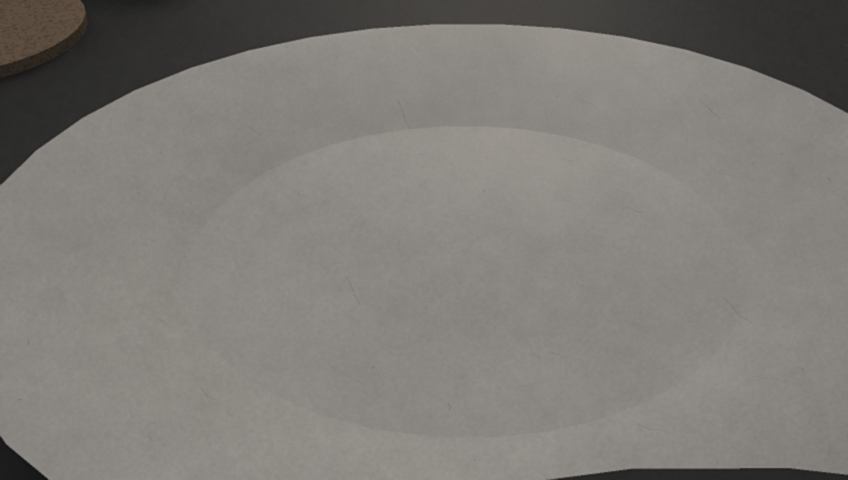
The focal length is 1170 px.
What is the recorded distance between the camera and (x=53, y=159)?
0.296 meters

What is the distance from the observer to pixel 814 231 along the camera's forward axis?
27.0 centimetres

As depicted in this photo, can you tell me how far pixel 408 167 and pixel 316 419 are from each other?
0.335 ft

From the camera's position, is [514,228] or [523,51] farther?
[523,51]

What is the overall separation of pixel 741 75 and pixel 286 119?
128mm

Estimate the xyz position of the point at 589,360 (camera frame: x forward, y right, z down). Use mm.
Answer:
(241, 34, 25)

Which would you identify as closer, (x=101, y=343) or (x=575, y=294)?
(x=101, y=343)

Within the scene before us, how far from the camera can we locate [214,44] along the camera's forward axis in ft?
1.290

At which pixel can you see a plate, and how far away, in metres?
[432, 266], 0.271 metres

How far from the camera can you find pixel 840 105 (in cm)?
34.7

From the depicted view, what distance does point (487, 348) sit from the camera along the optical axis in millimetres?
245

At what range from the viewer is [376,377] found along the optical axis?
0.237m

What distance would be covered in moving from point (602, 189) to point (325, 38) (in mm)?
107

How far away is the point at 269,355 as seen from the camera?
0.244 metres

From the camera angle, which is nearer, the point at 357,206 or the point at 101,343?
the point at 101,343

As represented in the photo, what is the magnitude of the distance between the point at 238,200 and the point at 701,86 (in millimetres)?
133

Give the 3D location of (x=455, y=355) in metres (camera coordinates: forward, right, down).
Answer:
(0.243, 0.007, 0.024)

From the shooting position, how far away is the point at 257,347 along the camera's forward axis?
0.808ft
